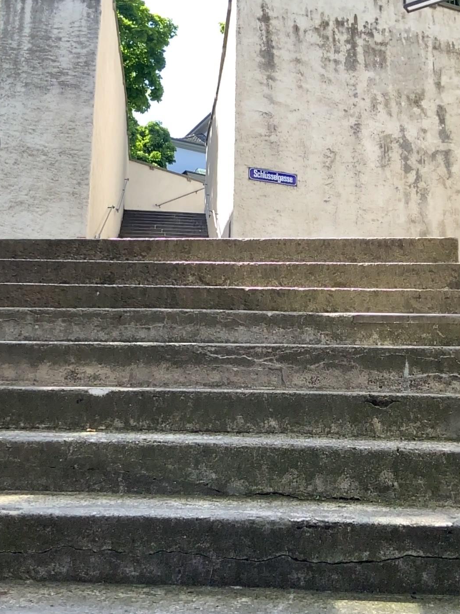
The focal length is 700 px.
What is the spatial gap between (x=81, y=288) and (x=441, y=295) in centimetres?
173

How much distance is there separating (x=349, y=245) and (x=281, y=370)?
4.79 ft

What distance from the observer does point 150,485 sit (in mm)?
1989

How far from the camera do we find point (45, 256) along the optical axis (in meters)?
3.92

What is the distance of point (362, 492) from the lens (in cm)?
193

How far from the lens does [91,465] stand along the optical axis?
2072 mm

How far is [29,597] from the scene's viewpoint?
158 centimetres

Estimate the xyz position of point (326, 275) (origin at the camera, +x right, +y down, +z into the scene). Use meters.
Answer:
(0.49, -0.16, 3.52)

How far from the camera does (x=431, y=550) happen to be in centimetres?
168

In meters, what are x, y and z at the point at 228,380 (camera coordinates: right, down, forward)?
(0.00, 0.27, 2.56)

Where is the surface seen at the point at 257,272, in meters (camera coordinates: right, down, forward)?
(0.15, -0.18, 3.59)

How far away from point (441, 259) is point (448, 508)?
204 cm

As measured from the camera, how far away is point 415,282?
3.42 m

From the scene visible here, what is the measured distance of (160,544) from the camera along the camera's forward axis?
1.72m

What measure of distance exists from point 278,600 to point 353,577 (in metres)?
0.22

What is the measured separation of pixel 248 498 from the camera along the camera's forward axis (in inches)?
74.8
